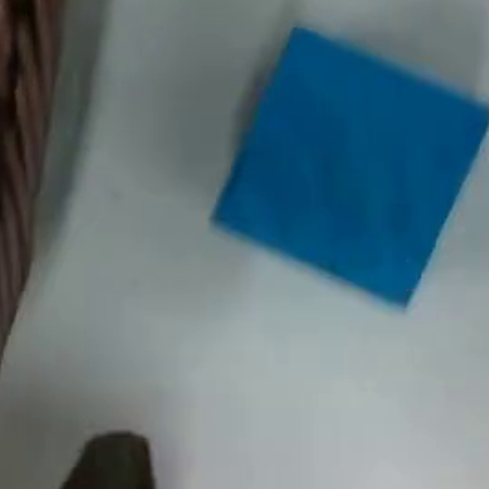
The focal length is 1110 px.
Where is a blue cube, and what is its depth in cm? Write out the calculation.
Position in the image: (358, 154)
Opposite edges: (307, 262), (395, 67)
Span in pixels = √((395 − 307)² + (262 − 67)²) = 214 px
Physical span ≈ 4.7 cm
Depth = focal length × physical span / span in pixels = 1110 × 4.7 / 214 = 24.4 cm
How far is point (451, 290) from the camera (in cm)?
29.1
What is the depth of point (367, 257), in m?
0.25
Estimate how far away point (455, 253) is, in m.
0.29
